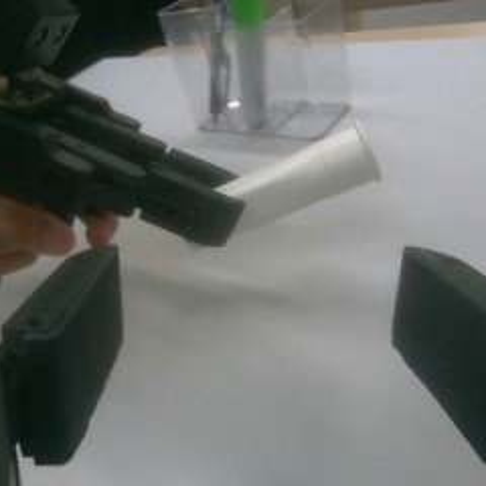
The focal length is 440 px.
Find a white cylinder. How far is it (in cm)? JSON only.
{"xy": [331, 167], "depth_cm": 17.9}
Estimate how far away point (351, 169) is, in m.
0.178
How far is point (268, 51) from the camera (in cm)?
30.2
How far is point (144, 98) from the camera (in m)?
0.509
